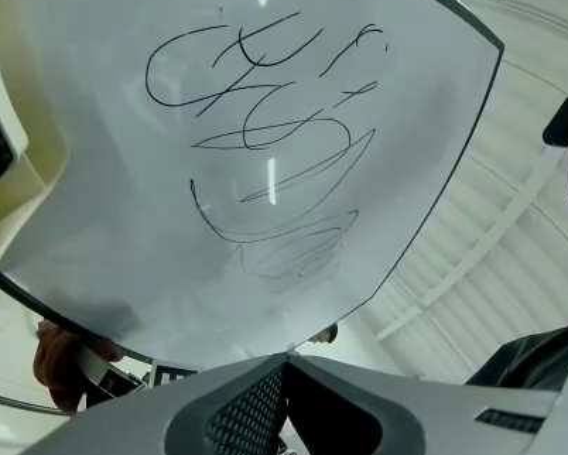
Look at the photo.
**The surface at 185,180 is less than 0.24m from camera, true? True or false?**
True.

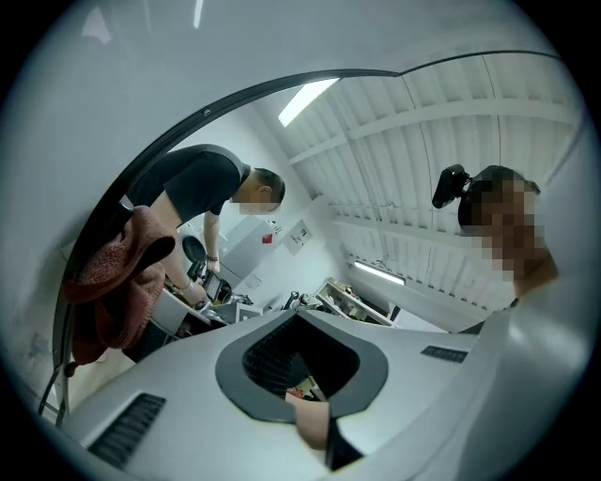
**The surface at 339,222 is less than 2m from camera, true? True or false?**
False.

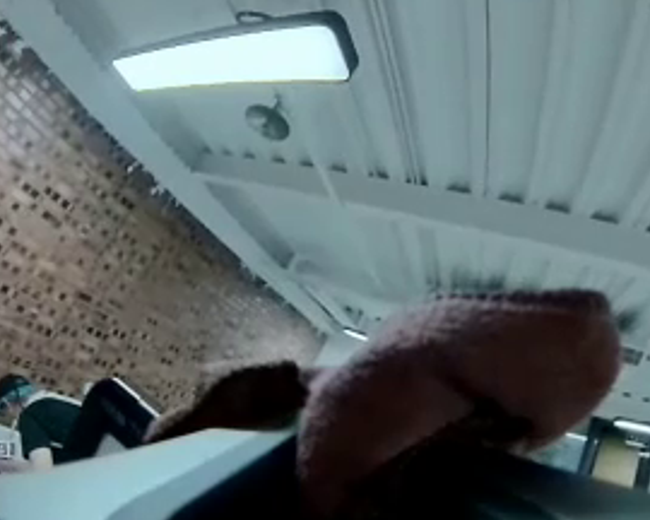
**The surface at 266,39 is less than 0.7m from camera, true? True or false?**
False.

